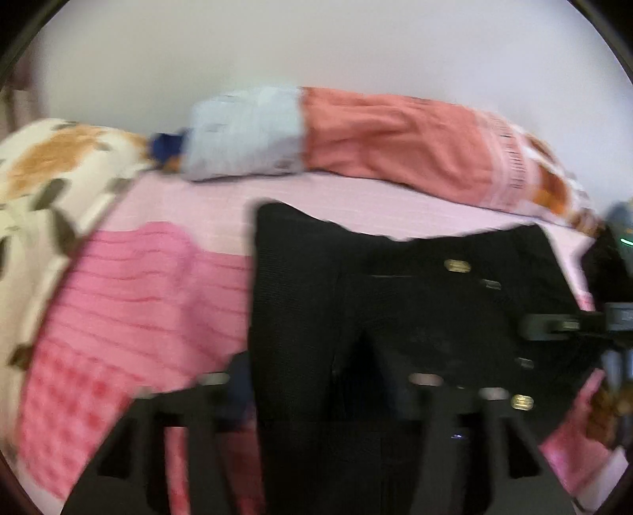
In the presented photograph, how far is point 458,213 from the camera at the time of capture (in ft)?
0.95

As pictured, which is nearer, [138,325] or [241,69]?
[138,325]

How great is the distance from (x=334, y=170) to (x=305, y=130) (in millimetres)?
71

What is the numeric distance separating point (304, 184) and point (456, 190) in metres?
0.22

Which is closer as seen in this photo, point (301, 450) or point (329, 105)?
point (301, 450)

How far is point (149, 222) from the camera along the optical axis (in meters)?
0.20

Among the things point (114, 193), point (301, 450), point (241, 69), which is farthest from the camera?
point (241, 69)

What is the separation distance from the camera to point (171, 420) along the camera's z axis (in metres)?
0.06

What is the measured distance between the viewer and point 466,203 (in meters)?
0.31

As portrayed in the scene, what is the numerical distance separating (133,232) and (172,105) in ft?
0.91

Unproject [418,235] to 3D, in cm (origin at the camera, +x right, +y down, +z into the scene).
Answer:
(11.0, -3.4, 24.8)

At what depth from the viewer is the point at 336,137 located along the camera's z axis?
0.885ft

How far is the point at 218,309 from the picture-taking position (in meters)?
0.17

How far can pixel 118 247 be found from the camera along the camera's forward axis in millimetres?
189

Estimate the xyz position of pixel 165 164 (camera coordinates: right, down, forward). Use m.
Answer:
(-0.204, -0.138, 0.261)

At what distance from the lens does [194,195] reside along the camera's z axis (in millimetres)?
254

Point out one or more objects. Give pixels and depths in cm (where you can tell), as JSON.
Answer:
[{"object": "black pants", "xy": [396, 301]}, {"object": "pink bed sheet", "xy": [131, 301], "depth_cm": 15.8}]

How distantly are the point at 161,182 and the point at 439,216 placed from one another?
1.162 ft
